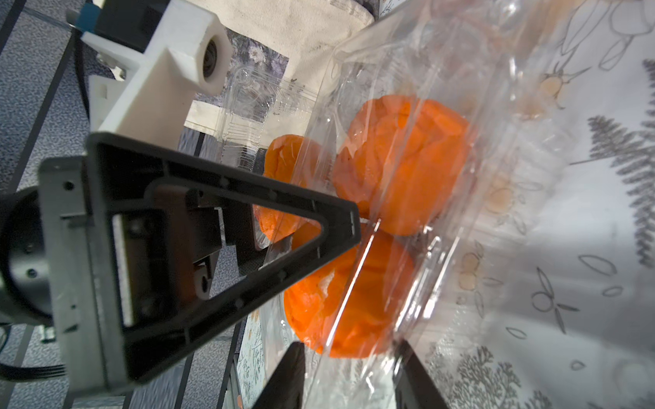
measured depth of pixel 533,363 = 9 centimetres
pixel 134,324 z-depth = 7 centimetres
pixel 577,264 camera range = 8 centimetres
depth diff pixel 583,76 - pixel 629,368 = 3 centimetres
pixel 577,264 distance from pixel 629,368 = 3 centimetres
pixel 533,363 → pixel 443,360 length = 4 centimetres
